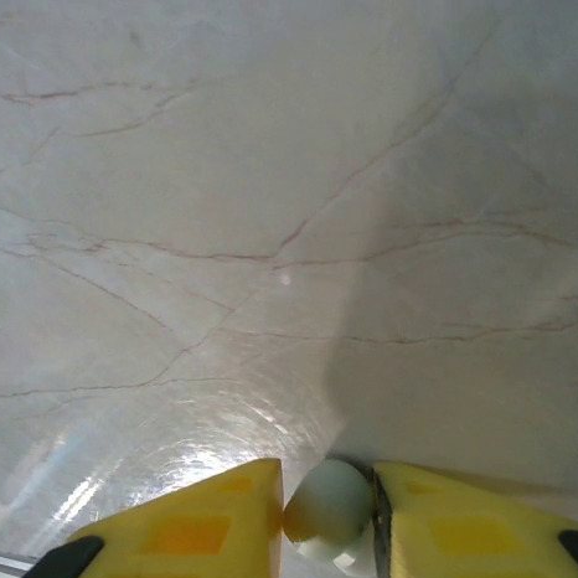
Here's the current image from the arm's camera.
[request] Any idea how wide the mint green earbud at 330,500 is?
A: 14 millimetres
B: 29 millimetres
[reply] A
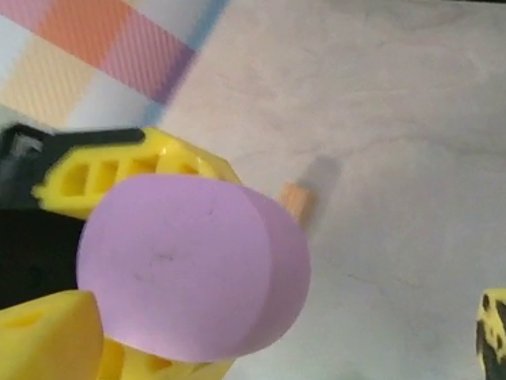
[request] Any idea how wide the case at 192,264 is?
A: 64 millimetres
B: 40 millimetres
[reply] B
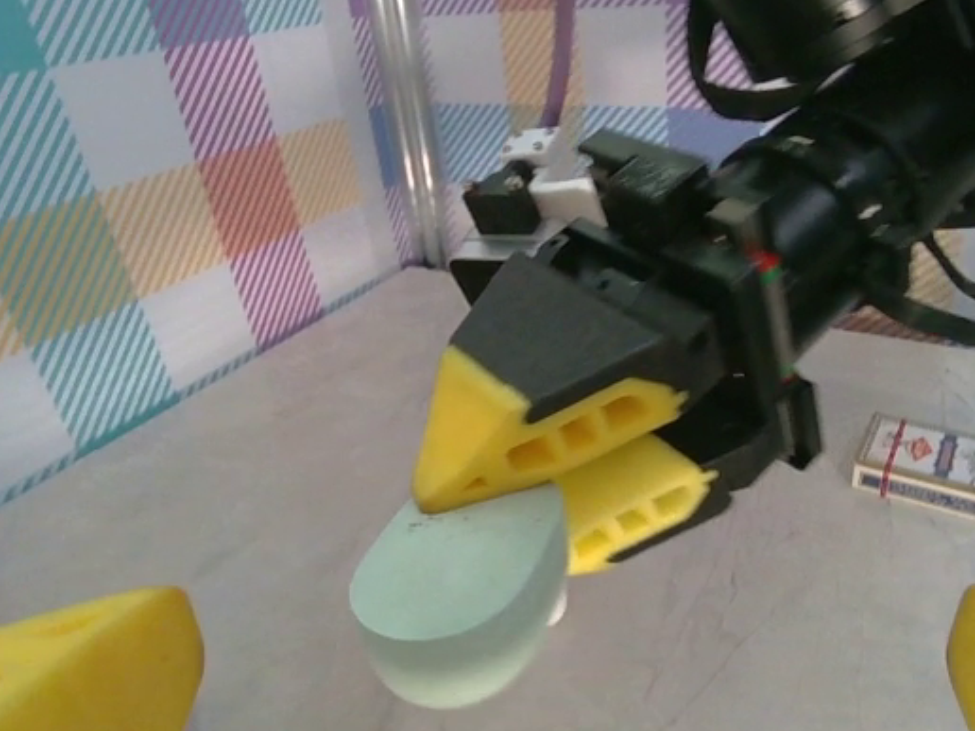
[request] Any idea how wide the green case at 454,622 is?
A: 71 millimetres
B: 29 millimetres
C: 111 millimetres
D: 46 millimetres
[reply] D
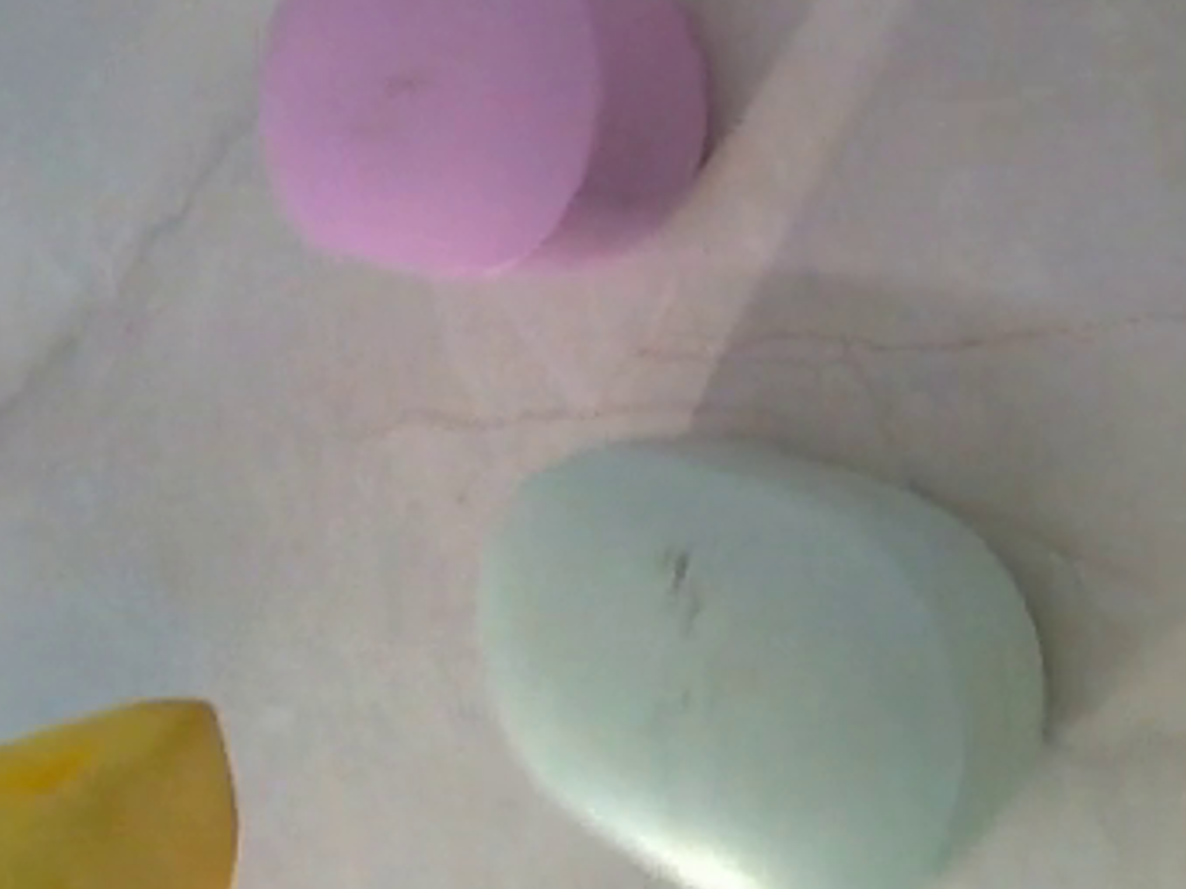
[request] Any idea how wide the mint case at 760,677 is?
A: 43 millimetres
B: 20 millimetres
C: 4 millimetres
D: 9 millimetres
[reply] A
